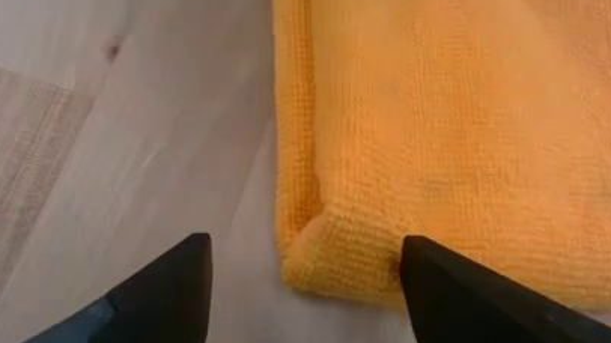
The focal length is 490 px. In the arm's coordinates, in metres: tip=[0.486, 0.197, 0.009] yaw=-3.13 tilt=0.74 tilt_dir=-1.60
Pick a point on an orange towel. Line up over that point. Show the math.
Orange towel: at (507, 44)
Spot straight below the gripper: (300, 275)
Error right in the image ≈ 0.062 m
Error up in the image ≈ 0.067 m
Image right, in the arm's axes = (cos(yaw), sin(yaw)) = (cos(-3.13), sin(-3.13)) = (-1.000, -0.012)
Image up, in the arm's axes = (-sin(yaw), cos(yaw)) = (0.012, -1.000)
Move = error right × image right + error up × image up = 0.062 × (-1.000, -0.012) + 0.067 × (0.012, -1.000) = (-0.061, -0.068) m
Goal = tip + move = (0.486, 0.197) + (-0.061, -0.068) = (0.425, 0.129) m
Length of the move = √((-0.061)² + (-0.068)²) = 0.091 m
Already lined up (within 0.02 m)? 0.091 ≥ 0.02, so no
